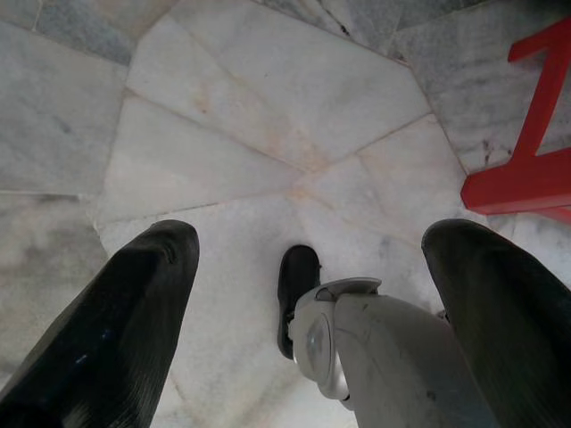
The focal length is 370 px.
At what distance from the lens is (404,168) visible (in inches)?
25.77

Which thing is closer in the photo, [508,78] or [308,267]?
[308,267]

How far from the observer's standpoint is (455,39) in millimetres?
664

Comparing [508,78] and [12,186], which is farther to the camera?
[508,78]

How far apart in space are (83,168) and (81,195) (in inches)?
1.87

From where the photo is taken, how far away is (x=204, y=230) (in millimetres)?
625

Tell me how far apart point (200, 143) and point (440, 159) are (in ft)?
1.420

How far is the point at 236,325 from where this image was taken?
623 mm

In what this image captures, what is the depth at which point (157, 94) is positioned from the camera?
0.626m

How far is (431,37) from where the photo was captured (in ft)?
2.170

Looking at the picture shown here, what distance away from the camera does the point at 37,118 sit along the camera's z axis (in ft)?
2.004

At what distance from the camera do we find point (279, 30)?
25.35 inches

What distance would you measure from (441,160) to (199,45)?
48.1cm

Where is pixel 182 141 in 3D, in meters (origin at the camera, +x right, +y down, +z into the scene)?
(-0.187, -0.128, 0.626)

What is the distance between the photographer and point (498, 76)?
0.669m

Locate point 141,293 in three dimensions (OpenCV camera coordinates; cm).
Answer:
(-2.6, 1.4, 6.4)

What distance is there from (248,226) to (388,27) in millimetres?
443

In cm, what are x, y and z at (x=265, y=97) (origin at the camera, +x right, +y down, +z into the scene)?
(-4.4, -20.8, 63.9)

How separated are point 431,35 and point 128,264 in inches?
29.23
